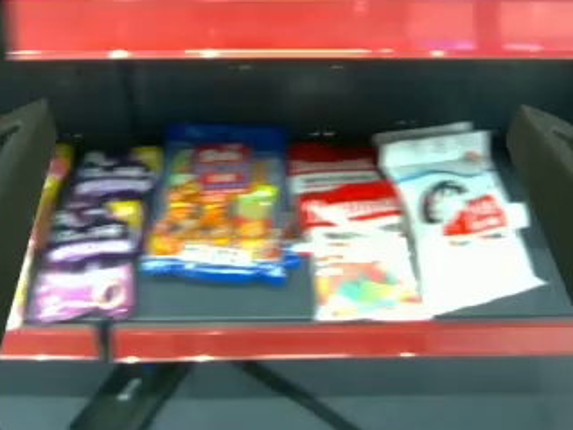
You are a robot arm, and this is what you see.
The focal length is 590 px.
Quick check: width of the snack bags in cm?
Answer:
16.0 cm
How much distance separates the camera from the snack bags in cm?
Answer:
72.7 cm
